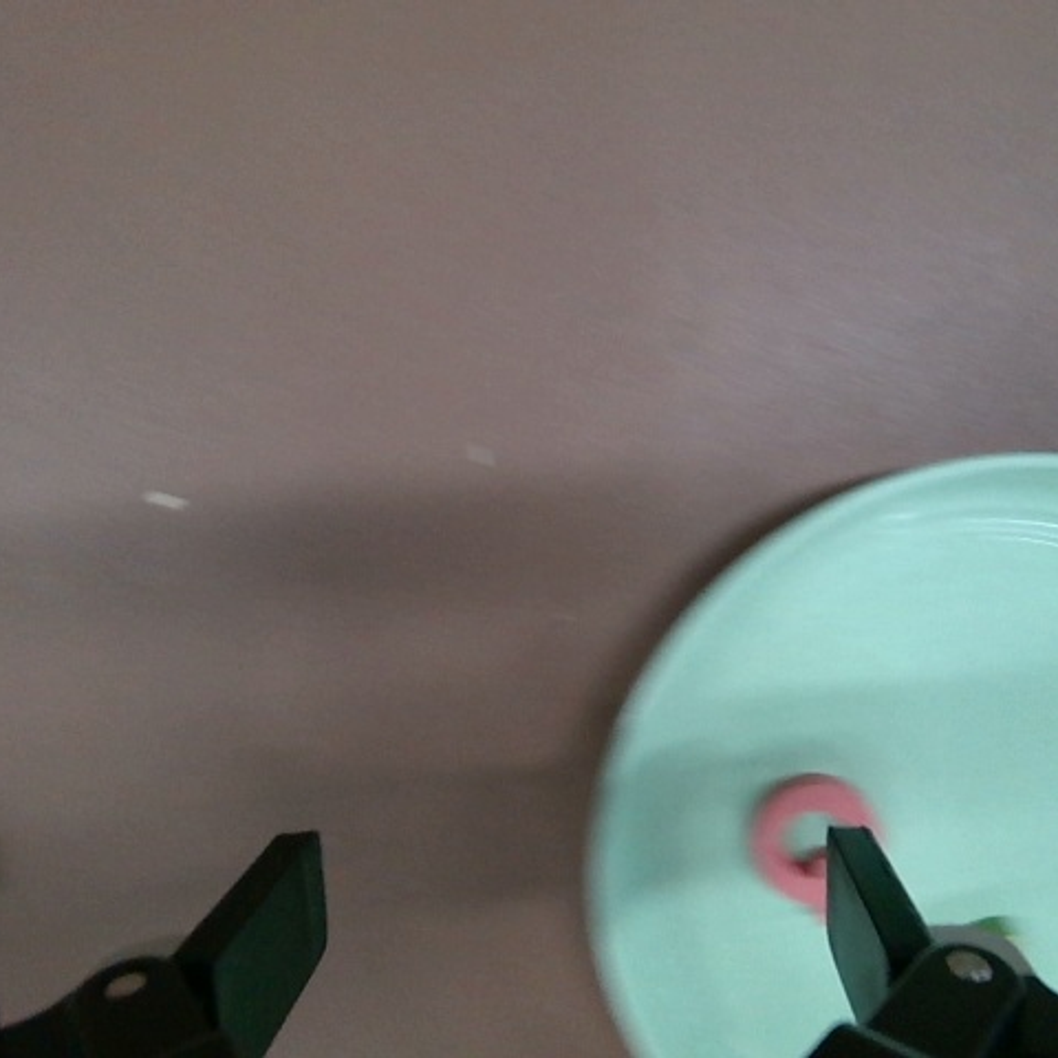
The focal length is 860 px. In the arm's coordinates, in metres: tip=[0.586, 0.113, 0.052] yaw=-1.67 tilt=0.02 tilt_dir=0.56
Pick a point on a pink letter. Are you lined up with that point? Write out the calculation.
Pink letter: at (810, 836)
Spot straight below the gripper: (589, 743)
Offset right in the picture: about 0.057 m
Offset up in the picture: about -0.025 m
Picture right, in the arm's axes = (cos(yaw), sin(yaw)) = (cos(-1.67), sin(-1.67)) = (-0.099, -0.995)
Picture up, in the arm's axes = (-sin(yaw), cos(yaw)) = (0.995, -0.099)
Move = offset right * picture right + offset up * picture up = 0.057 * (-0.099, -0.995) + (-0.025) * (0.995, -0.099) = (-0.031, -0.054) m
Target = tip + move = (0.586, 0.113) + (-0.031, -0.054) = (0.555, 0.059) m
Length of the move = sqrt((-0.031)^2 + (-0.054)^2) = 0.062 m
Lined up (within 0.02 m)? 0.062 >= 0.02, so no
